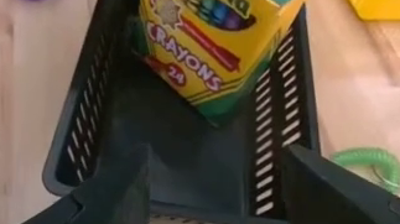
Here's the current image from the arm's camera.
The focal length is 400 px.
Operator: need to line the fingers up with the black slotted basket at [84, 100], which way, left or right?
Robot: left
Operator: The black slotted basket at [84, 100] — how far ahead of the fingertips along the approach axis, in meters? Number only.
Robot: 0.069
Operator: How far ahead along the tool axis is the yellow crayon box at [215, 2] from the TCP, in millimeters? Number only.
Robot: 85
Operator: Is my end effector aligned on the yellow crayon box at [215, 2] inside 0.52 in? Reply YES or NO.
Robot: NO
